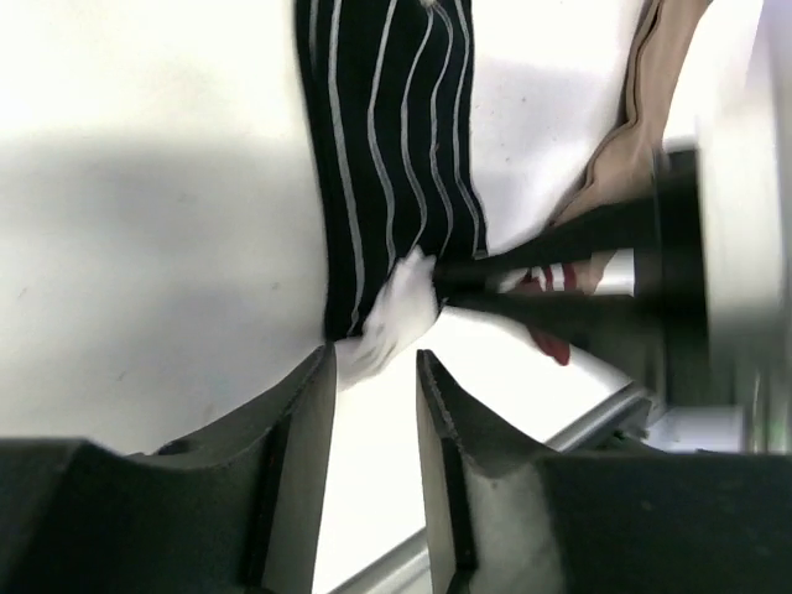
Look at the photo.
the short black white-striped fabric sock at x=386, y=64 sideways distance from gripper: 0.2 cm right
